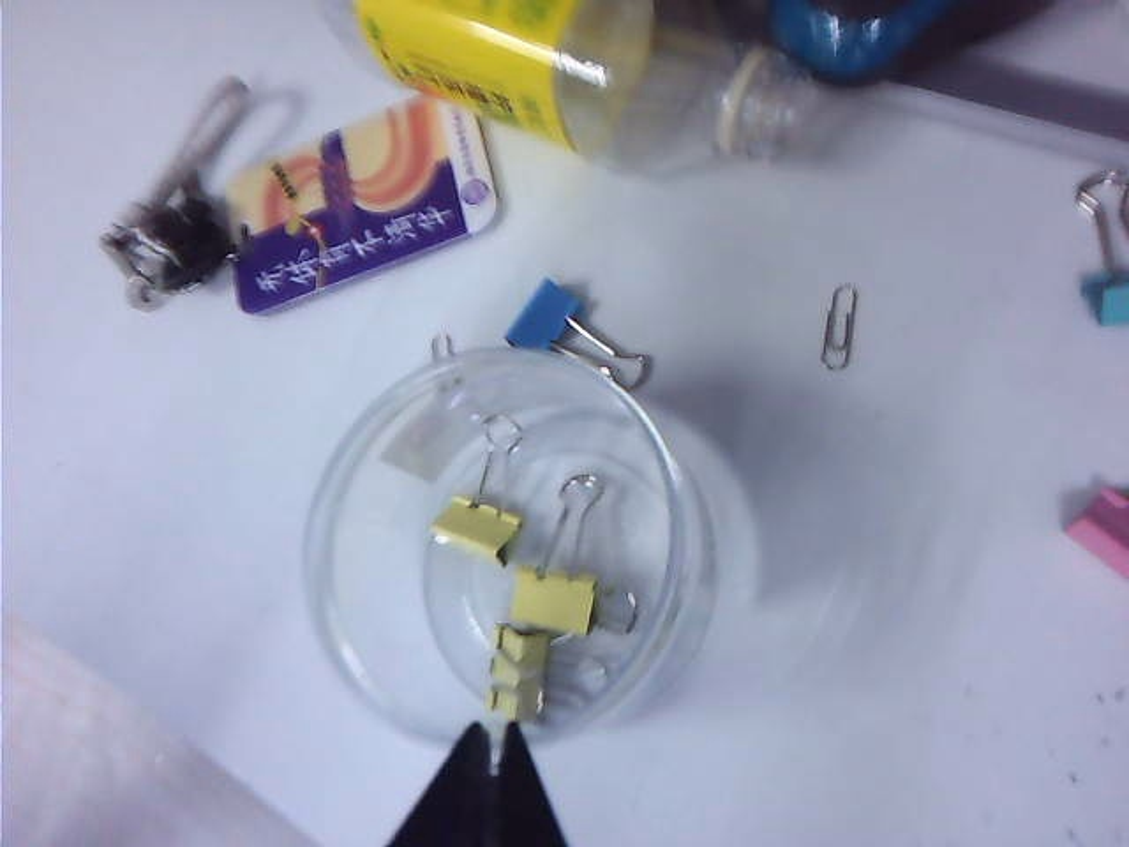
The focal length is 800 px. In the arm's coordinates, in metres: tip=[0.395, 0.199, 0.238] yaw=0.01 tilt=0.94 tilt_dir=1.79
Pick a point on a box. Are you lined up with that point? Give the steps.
Box: pixel (355, 532)
Where the gripper would land, going straight down: (690, 734)
Offset right in the picture ≈ -0.114 m
Offset up in the picture ≈ 0.063 m
Picture right, in the arm's axes = (cos(yaw), sin(yaw)) = (cos(0.01), sin(0.01)) = (1.000, 0.010)
Picture up, in the arm's axes = (-sin(yaw), cos(yaw)) = (-0.010, 1.000)
Move = offset right × picture right + offset up × picture up = -0.114 × (1.000, 0.010) + 0.063 × (-0.010, 1.000) = (-0.115, 0.062) m
Target = tip + move = (0.395, 0.199) + (-0.115, 0.062) = (0.280, 0.261) m
Distance to move = √((-0.115)² + 0.062²) = 0.131 m
Lined up (within 0.02 m)? 0.131 ≥ 0.02, so no
